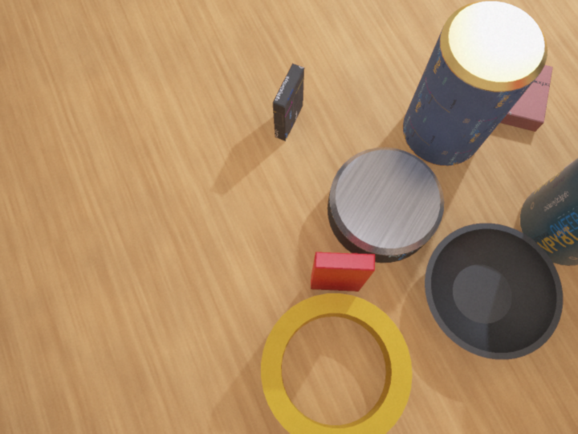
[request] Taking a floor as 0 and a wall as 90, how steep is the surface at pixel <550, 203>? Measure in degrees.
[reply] 90
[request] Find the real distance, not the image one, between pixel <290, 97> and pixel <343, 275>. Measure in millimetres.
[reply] 139
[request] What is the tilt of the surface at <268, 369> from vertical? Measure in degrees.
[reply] 90
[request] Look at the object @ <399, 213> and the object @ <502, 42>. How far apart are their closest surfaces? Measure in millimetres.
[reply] 14
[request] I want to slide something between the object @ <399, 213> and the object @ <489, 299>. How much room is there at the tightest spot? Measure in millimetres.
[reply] 7
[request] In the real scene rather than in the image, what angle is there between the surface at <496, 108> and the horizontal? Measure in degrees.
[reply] 90
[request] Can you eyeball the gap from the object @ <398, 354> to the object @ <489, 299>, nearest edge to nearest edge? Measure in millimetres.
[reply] 25
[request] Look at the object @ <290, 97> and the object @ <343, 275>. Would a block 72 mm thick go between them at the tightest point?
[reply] Yes
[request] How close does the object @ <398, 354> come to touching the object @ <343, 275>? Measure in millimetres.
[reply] 6
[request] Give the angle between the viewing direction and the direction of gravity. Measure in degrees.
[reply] 17
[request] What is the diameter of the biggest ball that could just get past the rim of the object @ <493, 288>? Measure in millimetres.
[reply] 89
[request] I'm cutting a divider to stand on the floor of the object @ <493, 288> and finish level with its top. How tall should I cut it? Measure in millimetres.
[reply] 23
